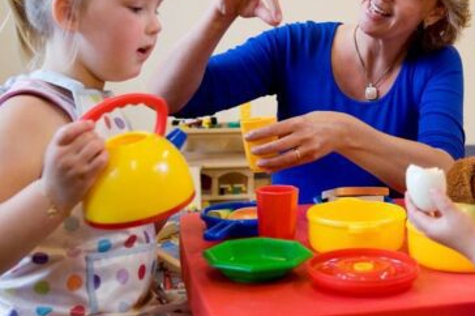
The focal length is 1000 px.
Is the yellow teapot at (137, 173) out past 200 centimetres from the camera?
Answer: no
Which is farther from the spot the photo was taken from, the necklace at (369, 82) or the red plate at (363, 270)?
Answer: The necklace is further away.
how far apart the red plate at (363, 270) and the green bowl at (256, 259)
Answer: Close to 14 centimetres.
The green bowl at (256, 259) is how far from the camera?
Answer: I'd say 124 centimetres.
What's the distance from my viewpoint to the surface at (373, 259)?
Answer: That's 125 centimetres.
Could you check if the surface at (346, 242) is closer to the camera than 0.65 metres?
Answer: no
